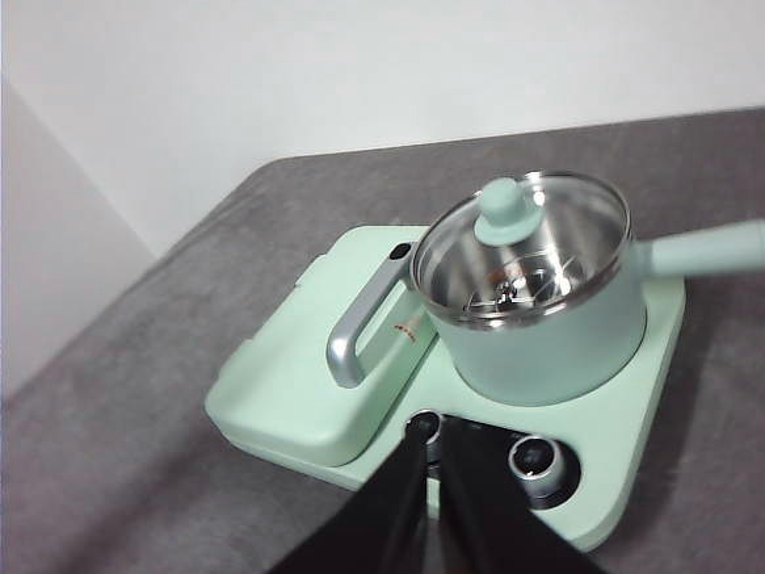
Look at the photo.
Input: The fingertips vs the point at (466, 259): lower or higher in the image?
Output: In the image, the fingertips appear lower than the point at (466, 259).
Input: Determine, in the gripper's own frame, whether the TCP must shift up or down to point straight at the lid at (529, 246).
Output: It's down in the gripper's frame.
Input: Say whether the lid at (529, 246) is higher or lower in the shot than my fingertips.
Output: In the shot, the lid at (529, 246) appears higher than the fingertips.
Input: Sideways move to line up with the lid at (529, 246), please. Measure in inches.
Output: Just about 2.7 in right.
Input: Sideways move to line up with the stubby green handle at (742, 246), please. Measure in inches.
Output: Just about 7.7 in right.
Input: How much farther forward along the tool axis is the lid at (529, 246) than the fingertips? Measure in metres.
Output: Something like 0.291 m.
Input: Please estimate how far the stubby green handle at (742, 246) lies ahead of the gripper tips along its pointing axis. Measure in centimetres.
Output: Roughly 25.8 cm.
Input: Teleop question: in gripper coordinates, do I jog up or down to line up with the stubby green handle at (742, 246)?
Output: You'd move down.
